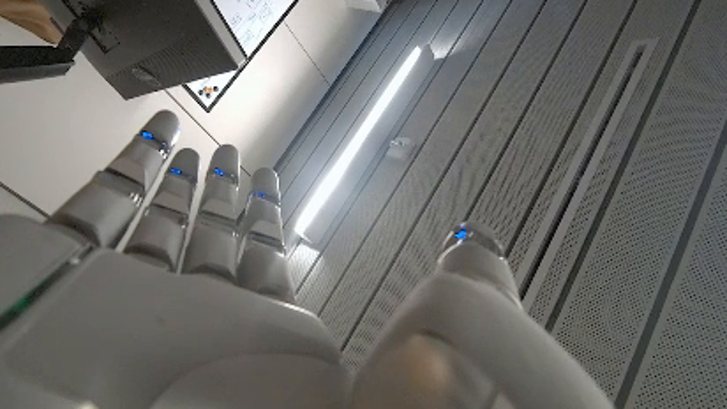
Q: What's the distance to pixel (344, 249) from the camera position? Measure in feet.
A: 6
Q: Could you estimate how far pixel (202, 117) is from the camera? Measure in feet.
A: 7
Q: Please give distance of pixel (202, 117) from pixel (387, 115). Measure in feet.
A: 4
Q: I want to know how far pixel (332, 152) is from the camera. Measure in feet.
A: 8
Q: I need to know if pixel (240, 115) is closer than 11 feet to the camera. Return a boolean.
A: True
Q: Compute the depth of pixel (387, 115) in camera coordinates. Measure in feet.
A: 7
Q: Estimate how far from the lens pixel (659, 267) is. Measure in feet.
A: 4
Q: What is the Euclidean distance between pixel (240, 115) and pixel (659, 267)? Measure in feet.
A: 7
